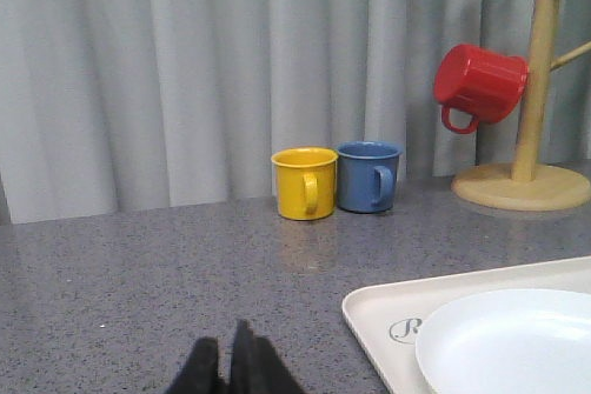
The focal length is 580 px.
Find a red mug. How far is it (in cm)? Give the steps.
Position in the image: (482, 81)
Edges: (467, 133), (488, 49)
Size in the image = √((488 − 467)² + (133 − 49)²) = 87 px
True size ≈ 9.1 cm
Depth = focal length × true size / size in the image = 580 × 9.1 / 87 = 60.7 cm
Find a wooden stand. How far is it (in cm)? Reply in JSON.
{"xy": [520, 185], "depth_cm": 69.3}
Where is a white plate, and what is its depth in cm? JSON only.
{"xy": [515, 360], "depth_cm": 39.6}
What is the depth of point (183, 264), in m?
0.588
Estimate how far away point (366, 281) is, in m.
0.524
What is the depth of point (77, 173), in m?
0.713
